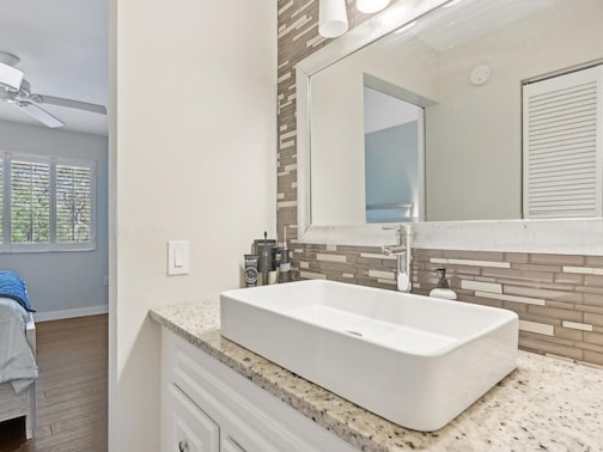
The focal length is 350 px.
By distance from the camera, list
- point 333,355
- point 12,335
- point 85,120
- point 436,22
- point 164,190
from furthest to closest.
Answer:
point 85,120, point 12,335, point 164,190, point 436,22, point 333,355

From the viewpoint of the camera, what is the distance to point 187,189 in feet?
4.19

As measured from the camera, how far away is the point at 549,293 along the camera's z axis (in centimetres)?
79

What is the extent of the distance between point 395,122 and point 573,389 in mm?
840

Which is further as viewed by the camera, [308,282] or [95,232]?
[95,232]

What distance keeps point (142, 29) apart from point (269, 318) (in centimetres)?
110

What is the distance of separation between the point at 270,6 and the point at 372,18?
0.61 metres

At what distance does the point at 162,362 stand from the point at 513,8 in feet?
4.81

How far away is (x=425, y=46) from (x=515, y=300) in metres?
0.76

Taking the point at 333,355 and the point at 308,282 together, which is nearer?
the point at 333,355

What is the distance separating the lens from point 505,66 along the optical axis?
2.98 feet

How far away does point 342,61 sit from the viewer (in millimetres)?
1291

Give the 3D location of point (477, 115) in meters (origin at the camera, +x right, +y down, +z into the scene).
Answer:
(0.47, -0.30, 0.96)

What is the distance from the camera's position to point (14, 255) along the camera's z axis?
3978 millimetres

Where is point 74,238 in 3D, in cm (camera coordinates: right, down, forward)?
(-296, 16, 443)

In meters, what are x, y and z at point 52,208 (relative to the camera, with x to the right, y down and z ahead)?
(-3.15, -0.22, 4.27)

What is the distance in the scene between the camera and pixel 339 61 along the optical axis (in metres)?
1.30

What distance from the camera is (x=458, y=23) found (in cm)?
98

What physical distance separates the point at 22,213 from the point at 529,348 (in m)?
5.07

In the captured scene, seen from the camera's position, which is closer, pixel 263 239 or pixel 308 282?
pixel 308 282

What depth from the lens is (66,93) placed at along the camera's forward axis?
331cm

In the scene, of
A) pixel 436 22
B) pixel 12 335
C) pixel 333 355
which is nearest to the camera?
pixel 333 355

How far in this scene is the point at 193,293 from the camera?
1288 mm
